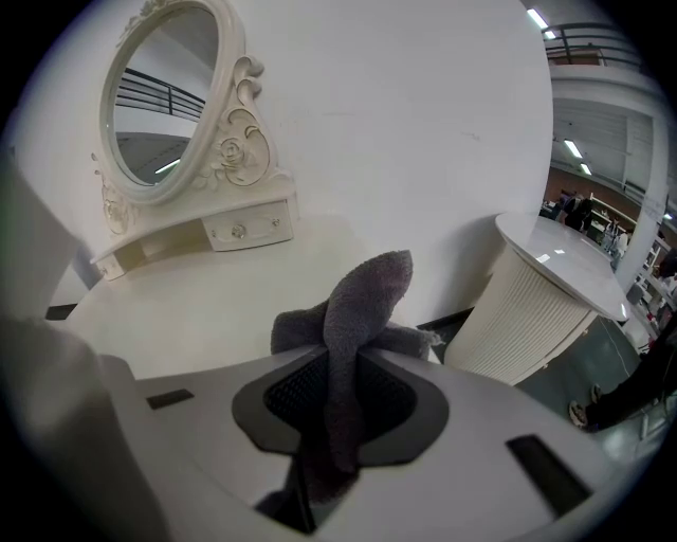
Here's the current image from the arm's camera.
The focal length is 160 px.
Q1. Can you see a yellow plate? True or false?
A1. false

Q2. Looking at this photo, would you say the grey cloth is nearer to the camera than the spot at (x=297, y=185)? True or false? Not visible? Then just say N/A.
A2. true

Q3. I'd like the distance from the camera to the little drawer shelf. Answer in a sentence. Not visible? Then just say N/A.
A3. In this image, the depth of the little drawer shelf is roughly 25.8 centimeters.

